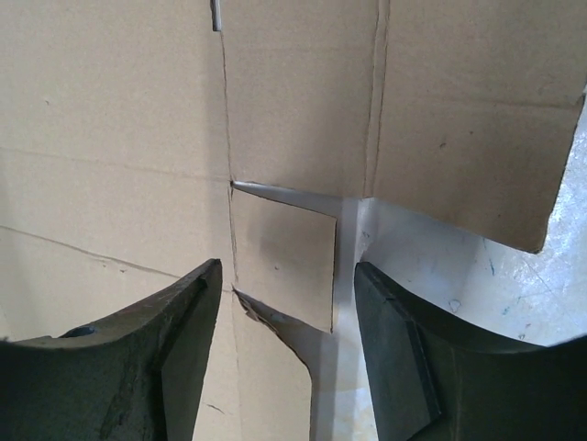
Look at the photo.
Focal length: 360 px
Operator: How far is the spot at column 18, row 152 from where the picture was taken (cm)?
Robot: About 22.4 cm.
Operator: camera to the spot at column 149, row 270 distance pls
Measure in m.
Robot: About 0.211 m.
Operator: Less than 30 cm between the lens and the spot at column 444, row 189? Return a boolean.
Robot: True
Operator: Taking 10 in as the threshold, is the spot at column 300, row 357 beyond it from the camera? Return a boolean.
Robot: False
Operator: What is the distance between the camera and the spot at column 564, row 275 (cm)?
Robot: About 12.0 cm.
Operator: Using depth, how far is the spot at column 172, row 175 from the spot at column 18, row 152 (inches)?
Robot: About 4.9 in.
